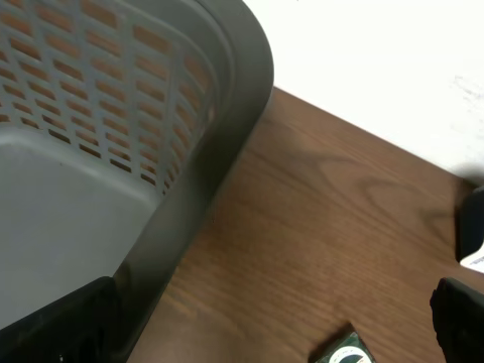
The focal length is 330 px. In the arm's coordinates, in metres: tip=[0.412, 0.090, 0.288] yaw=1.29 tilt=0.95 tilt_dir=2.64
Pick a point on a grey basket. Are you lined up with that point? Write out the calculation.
Grey basket: pixel (109, 91)
Spot straight below the gripper: (189, 331)
Error right in the image ≈ -0.092 m
Error up in the image ≈ 0.160 m
Image right, in the arm's axes = (cos(yaw), sin(yaw)) = (cos(1.29), sin(1.29)) = (0.277, 0.961)
Image up, in the arm's axes = (-sin(yaw), cos(yaw)) = (-0.961, 0.277)
Move = error right · image right + error up · image up = -0.092 · (0.277, 0.961) + 0.160 · (-0.961, 0.277) = (-0.179, -0.044) m
Target = tip + move = (0.412, 0.090) + (-0.179, -0.044) = (0.233, 0.046) m
Distance to move = √((-0.179)² + (-0.044)²) = 0.184 m
Lined up (within 0.02 m)? 0.184 ≥ 0.02, so no
